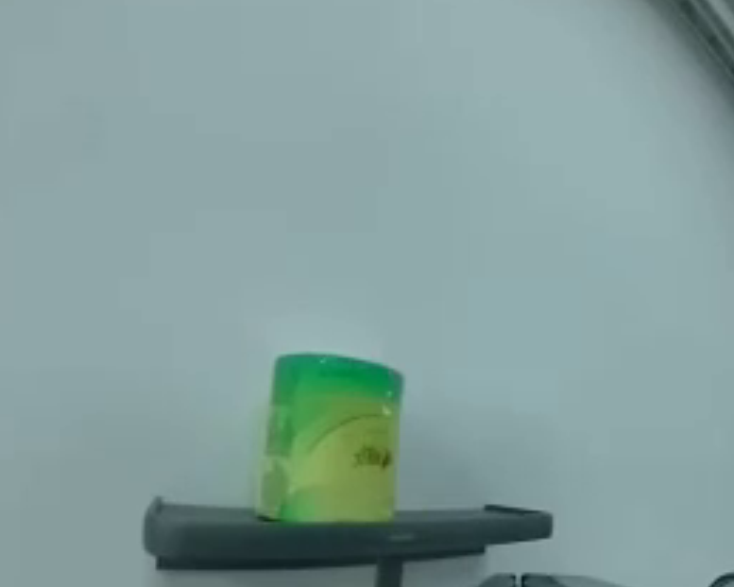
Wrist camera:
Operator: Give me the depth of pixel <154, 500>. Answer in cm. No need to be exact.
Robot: 28 centimeters.
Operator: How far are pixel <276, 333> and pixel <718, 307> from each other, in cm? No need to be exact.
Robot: 88 centimeters.
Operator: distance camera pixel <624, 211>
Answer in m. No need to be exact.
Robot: 0.62 meters.
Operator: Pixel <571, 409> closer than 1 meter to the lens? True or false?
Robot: True.
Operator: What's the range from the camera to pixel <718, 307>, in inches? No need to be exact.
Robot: 28 inches.
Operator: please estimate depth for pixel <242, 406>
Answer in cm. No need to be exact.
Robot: 32 centimeters.
